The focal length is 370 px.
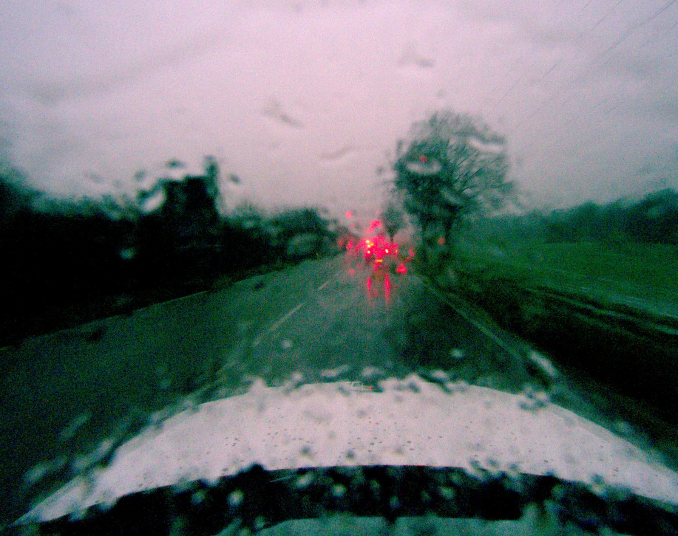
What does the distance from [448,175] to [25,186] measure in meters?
23.9

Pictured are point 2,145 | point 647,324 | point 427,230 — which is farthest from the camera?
point 427,230

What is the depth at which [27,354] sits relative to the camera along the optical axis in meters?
5.77

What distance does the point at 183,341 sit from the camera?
627cm

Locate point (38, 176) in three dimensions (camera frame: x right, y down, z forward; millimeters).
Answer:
(-8975, -2764, 11613)

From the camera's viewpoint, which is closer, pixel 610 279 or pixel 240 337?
pixel 240 337

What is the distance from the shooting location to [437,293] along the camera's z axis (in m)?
10.9

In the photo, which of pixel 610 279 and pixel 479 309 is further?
pixel 610 279

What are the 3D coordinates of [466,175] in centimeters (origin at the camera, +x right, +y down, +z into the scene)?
(950, -670, 2589)

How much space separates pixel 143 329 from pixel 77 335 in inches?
42.2

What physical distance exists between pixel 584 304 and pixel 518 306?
11604 mm

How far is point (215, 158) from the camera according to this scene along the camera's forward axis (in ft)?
60.1

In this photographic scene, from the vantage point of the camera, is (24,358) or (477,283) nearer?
(24,358)

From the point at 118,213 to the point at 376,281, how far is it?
74.8 ft

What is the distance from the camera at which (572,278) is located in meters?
28.7

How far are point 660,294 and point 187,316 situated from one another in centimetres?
2402

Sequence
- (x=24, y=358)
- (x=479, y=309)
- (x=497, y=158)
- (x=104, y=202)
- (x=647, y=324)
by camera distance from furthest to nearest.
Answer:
(x=104, y=202), (x=497, y=158), (x=647, y=324), (x=479, y=309), (x=24, y=358)

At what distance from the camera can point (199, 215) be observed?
1859cm

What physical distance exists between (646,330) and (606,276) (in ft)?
72.9

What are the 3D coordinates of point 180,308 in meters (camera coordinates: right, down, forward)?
(-3.84, 0.95, 9.43)

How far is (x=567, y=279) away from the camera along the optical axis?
1094 inches

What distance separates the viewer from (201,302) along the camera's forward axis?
1041 cm

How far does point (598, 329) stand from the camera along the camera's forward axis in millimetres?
6453
